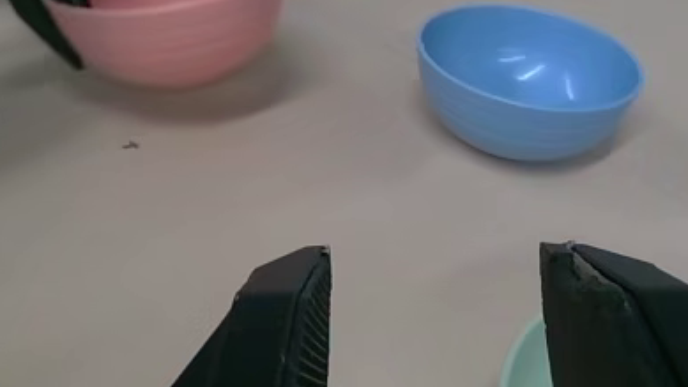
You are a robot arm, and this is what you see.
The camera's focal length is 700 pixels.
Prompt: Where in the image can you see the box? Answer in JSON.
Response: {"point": null}

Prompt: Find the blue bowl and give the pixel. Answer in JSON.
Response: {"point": [529, 83]}

